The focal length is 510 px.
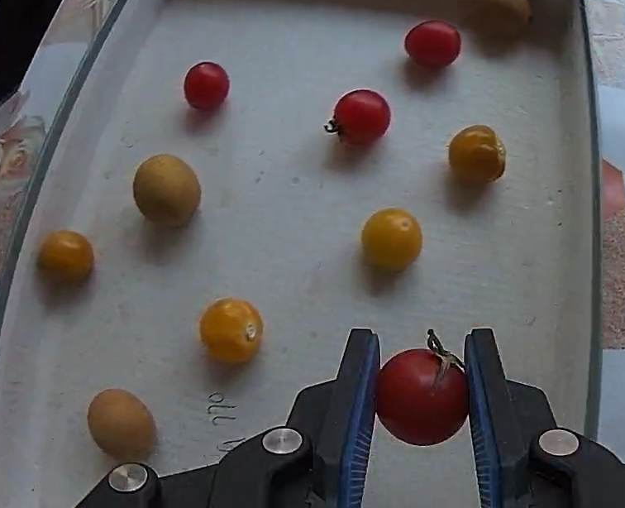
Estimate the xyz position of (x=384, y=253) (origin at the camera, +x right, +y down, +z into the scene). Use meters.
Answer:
(0.025, 0.000, 0.174)

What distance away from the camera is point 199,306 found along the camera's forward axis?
0.188 m

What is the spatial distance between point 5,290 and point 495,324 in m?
0.184

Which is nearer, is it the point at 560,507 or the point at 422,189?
the point at 560,507

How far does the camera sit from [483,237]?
0.188 meters

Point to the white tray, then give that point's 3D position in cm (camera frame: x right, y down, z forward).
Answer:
(571,178), at (10.4, -3.0, 18.6)

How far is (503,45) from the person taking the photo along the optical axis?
0.214m

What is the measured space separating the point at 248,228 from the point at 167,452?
0.090 meters

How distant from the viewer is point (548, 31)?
0.213m

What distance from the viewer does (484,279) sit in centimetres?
18.3

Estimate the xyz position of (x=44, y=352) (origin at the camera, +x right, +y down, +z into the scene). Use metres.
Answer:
(-0.114, 0.042, 0.190)

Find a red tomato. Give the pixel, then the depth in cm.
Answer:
[422,397], 10.6 cm

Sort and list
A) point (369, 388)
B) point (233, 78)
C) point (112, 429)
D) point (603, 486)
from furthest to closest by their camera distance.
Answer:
1. point (233, 78)
2. point (112, 429)
3. point (369, 388)
4. point (603, 486)

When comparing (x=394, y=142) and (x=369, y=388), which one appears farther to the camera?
(x=394, y=142)

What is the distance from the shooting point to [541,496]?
6.9cm

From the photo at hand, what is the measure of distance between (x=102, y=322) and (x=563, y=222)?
0.189m

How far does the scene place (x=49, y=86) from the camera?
23.1cm

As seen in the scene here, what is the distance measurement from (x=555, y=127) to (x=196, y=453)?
0.199 metres

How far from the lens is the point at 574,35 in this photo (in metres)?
0.190
